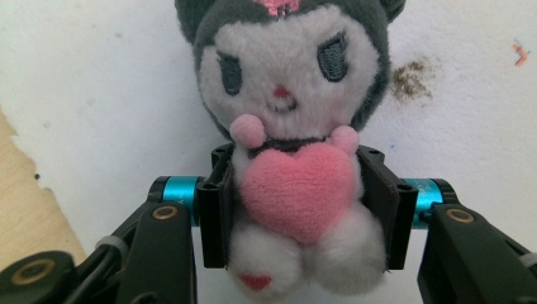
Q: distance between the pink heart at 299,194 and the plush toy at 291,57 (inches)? 1.2 inches
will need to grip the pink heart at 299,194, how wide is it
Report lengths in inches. 1.0 inches
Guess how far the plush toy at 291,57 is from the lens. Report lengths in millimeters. 59 millimeters
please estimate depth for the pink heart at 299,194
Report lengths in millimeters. 64 millimeters
